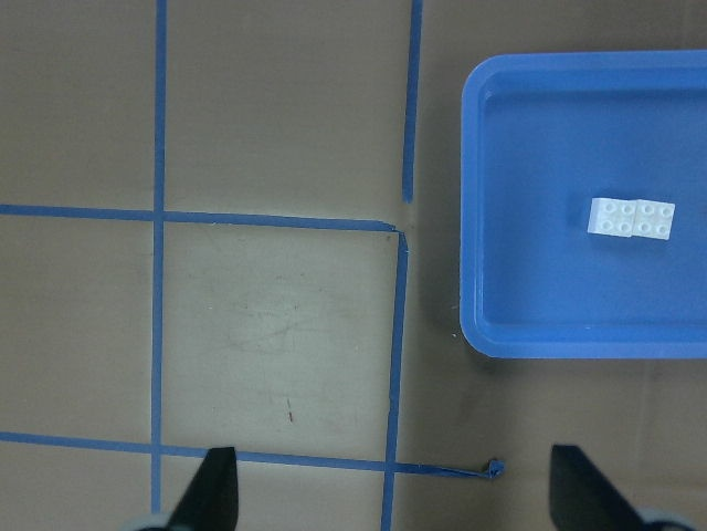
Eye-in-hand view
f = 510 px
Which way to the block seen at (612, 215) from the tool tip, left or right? Right
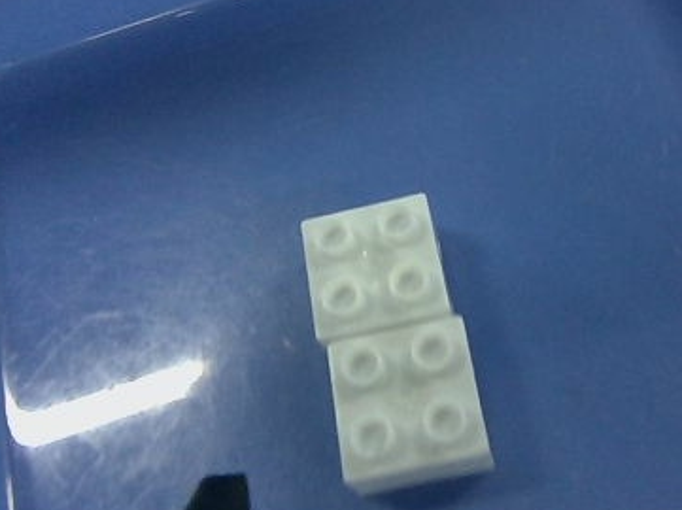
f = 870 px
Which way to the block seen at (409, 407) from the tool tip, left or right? Left
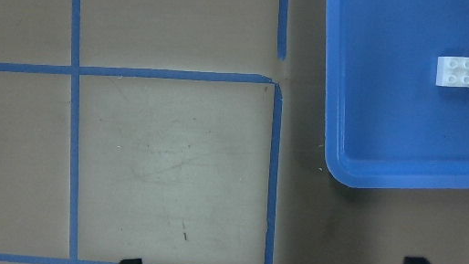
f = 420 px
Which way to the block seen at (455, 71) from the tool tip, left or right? Right
